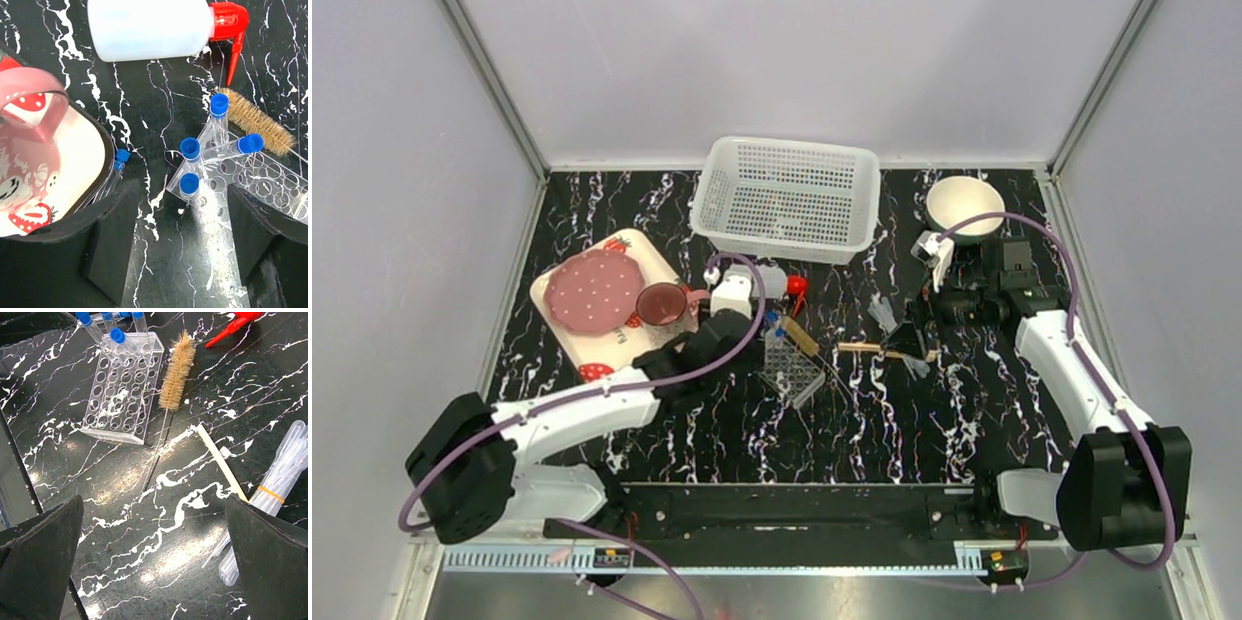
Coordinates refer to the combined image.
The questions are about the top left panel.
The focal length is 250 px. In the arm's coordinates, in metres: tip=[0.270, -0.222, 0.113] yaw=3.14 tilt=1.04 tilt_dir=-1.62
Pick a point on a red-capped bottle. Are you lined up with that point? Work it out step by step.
Red-capped bottle: pixel (149, 29)
Going straight down, the gripper lands at: (181, 189)
Offset right in the image ~ -0.029 m
Offset up in the image ~ 0.142 m
Image right, in the arm's axes = (cos(yaw), sin(yaw)) = (cos(3.14), sin(3.14)) = (-1.000, 0.002)
Image up, in the arm's axes = (-sin(yaw), cos(yaw)) = (-0.002, -1.000)
Move = offset right * image right + offset up * image up = -0.029 * (-1.000, 0.002) + 0.142 * (-0.002, -1.000) = (0.029, -0.142) m
New position = tip + move = (0.270, -0.222) + (0.029, -0.142) = (0.299, -0.364) m
Length of the move = sqrt(0.029**2 + (-0.142)**2) = 0.145 m
Lined up (within 0.02 m)? 0.145 >= 0.02, so no
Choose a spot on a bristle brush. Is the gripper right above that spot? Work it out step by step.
Bristle brush: pixel (256, 119)
Going straight down, the gripper lands at: (181, 189)
Offset right in the image ~ 0.079 m
Offset up in the image ~ 0.073 m
Image right, in the arm's axes = (cos(yaw), sin(yaw)) = (cos(3.14), sin(3.14)) = (-1.000, 0.002)
Image up, in the arm's axes = (-sin(yaw), cos(yaw)) = (-0.002, -1.000)
Move = offset right * image right + offset up * image up = 0.079 * (-1.000, 0.002) + 0.073 * (-0.002, -1.000) = (-0.079, -0.073) m
New position = tip + move = (0.270, -0.222) + (-0.079, -0.073) = (0.191, -0.295) m
Length of the move = sqrt((-0.079)**2 + (-0.073)**2) = 0.108 m
Lined up (within 0.02 m)? 0.108 >= 0.02, so no
